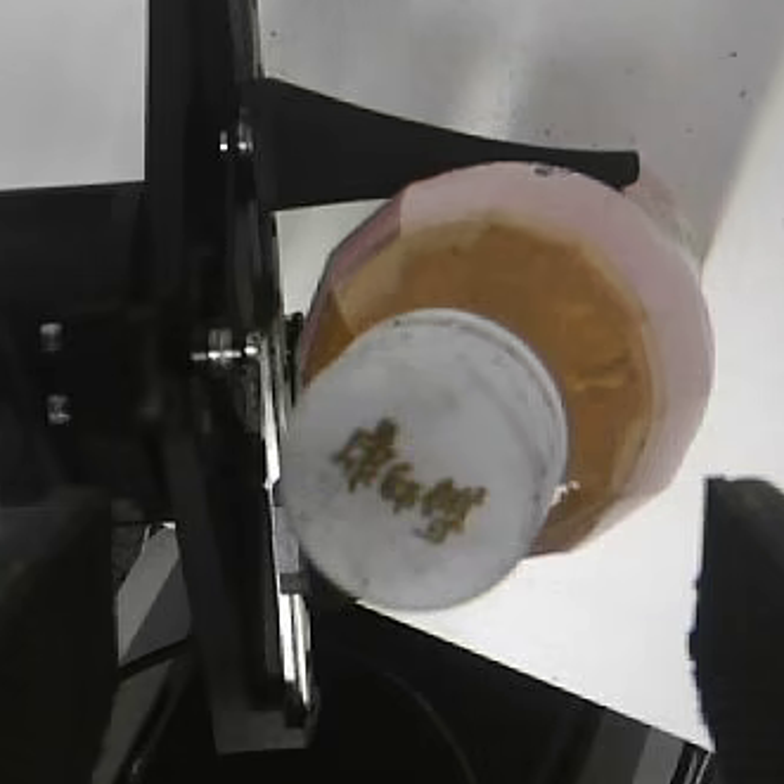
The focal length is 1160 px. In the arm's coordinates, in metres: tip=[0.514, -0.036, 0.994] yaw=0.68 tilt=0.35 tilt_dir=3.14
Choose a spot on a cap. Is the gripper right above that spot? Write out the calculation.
Cap: at (418, 460)
Going straight down, the gripper lands at: (408, 570)
Offset right in the picture ≈ 0.003 m
Offset up in the picture ≈ 0.015 m
Picture right, in the arm's axes = (cos(yaw), sin(yaw)) = (cos(0.68), sin(0.68)) = (0.778, 0.629)
Picture up, in the arm's axes = (-sin(yaw), cos(yaw)) = (-0.629, 0.778)
Move = offset right × picture right + offset up × picture up = 0.003 × (0.778, 0.629) + 0.015 × (-0.629, 0.778) = (-0.007, 0.014) m
Goal = tip + move = (0.514, -0.036) + (-0.007, 0.014) = (0.507, -0.022) m
Distance to move = √((-0.007)² + 0.014²) = 0.016 m
Lined up (within 0.02 m)? 0.016 < 0.02, so yes
